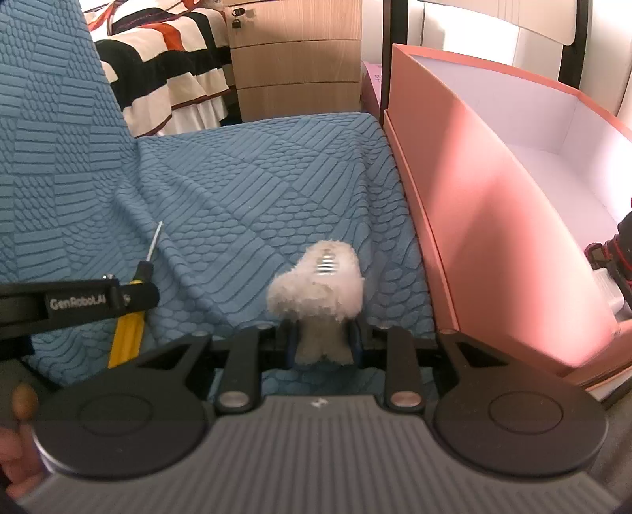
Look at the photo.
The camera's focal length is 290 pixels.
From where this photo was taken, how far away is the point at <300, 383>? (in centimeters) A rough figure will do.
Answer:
Somewhere near 16 centimeters.
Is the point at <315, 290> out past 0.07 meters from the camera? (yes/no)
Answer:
Yes
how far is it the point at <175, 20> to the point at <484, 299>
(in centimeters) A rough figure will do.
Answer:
It comes to 91 centimeters.
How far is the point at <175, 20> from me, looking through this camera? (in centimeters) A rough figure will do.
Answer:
Depth: 55 centimeters.
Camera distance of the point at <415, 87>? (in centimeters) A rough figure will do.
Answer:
I'd estimate 21 centimeters.
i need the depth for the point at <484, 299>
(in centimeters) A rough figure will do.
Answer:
Somewhere near 12 centimeters.
